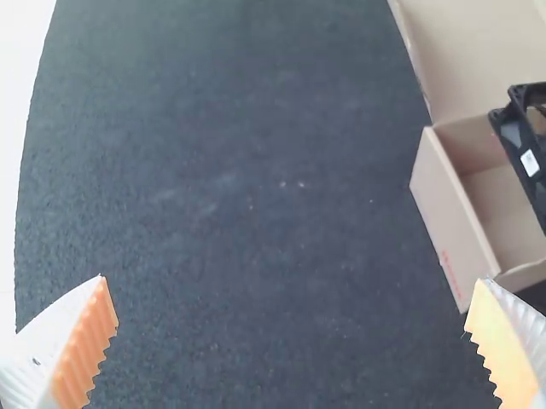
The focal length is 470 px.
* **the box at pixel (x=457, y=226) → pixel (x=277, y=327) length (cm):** 15.8
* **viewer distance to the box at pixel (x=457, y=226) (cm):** 32.3
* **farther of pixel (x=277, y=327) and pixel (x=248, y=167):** pixel (x=248, y=167)
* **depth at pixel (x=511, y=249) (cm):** 37.7
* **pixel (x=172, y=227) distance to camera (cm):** 40.7
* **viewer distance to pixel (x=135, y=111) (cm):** 47.7
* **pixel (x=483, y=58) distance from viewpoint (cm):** 33.0
